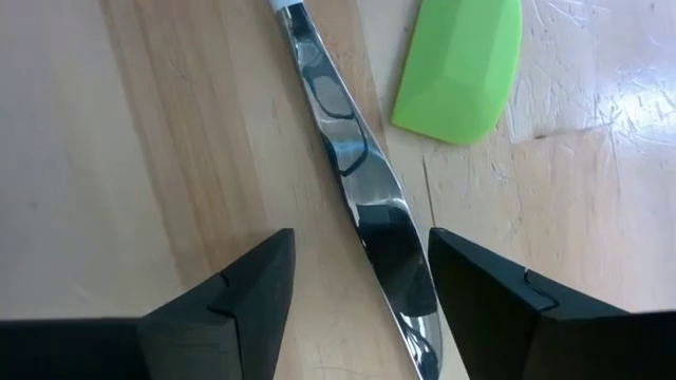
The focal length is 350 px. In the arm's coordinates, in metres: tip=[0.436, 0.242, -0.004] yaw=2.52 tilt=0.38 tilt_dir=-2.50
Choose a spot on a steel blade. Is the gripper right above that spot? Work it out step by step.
Steel blade: pixel (349, 158)
Where the gripper would land: (370, 247)
Error right in the picture ~ -0.008 m
Error up in the picture ~ 0.028 m
Picture right, in the arm's axes = (cos(yaw), sin(yaw)) = (cos(2.52), sin(2.52)) = (-0.813, 0.582)
Picture up, in the arm's axes = (-sin(yaw), cos(yaw)) = (-0.582, -0.813)
Move = error right * picture right + error up * picture up = -0.008 * (-0.813, 0.582) + 0.028 * (-0.582, -0.813) = (-0.010, -0.027) m
Target = tip + move = (0.436, 0.242) + (-0.010, -0.027) = (0.426, 0.215) m
Length of the move = sqrt((-0.010)**2 + (-0.027)**2) = 0.029 m
Lined up (within 0.02 m)? 0.029 >= 0.02, so no
